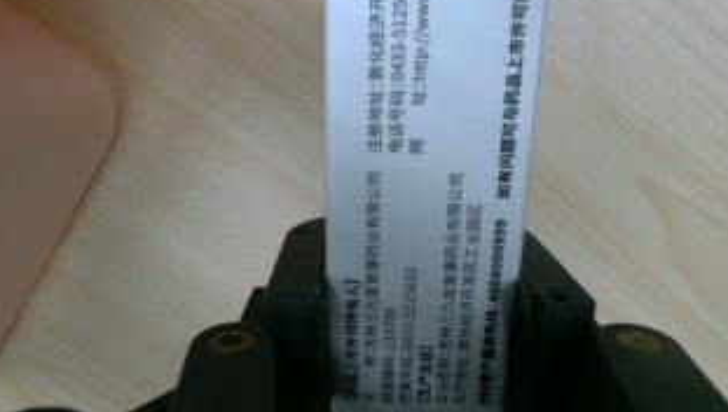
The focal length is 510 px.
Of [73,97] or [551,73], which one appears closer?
[73,97]

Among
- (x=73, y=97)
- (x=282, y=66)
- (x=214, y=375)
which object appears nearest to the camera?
(x=214, y=375)

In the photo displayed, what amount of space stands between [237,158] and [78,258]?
0.07 m

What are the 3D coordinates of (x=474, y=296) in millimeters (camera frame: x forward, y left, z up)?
(81, -18, -14)

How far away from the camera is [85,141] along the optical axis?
15.9 centimetres

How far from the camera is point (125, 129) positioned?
0.18 meters

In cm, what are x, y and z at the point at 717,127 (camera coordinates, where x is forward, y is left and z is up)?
(17.9, -12.4, 2.7)

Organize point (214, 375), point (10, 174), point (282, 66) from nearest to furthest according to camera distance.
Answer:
point (214, 375)
point (10, 174)
point (282, 66)

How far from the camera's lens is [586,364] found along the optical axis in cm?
7.2

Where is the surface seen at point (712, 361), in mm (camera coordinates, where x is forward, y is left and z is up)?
(198, -138, -62)

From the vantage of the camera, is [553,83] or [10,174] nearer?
[10,174]

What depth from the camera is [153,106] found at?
178 mm

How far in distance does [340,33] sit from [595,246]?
153 mm

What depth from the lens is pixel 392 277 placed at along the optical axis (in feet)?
0.27

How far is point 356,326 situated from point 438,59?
43 millimetres

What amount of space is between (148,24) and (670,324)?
0.22 m

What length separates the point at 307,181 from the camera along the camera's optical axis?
184 millimetres

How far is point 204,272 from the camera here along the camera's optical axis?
193mm

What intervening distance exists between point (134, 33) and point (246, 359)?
14.5cm

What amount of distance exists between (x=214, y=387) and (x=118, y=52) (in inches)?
5.91

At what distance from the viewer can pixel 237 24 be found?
17.1cm

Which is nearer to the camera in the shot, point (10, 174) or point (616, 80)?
point (10, 174)

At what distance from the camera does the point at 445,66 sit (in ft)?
0.24
